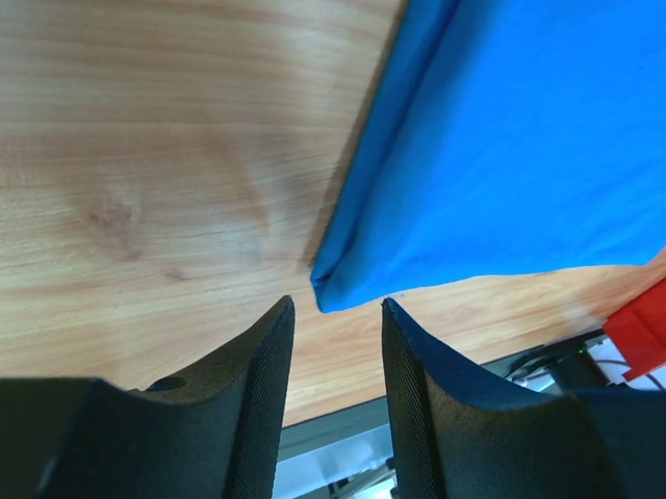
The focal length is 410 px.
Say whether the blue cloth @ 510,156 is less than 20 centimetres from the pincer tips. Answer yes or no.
yes
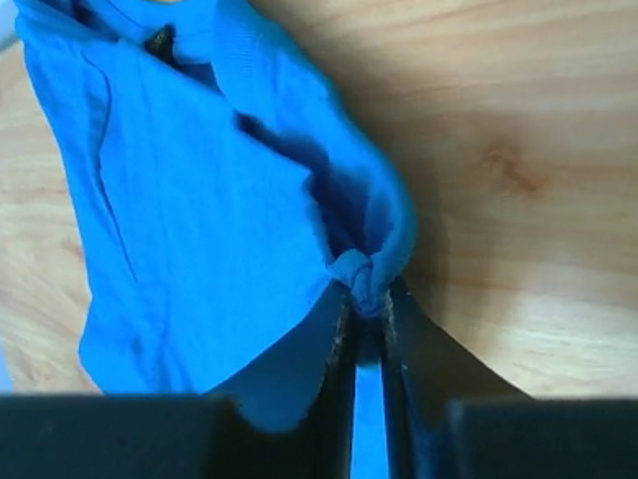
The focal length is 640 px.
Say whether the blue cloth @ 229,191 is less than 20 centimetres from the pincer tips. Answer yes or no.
yes
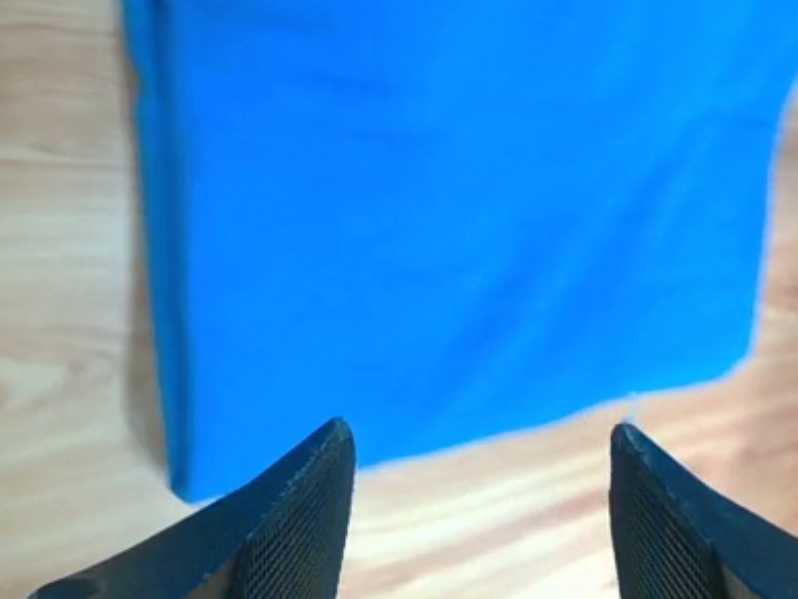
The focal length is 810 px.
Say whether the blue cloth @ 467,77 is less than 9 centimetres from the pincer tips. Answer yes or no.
no
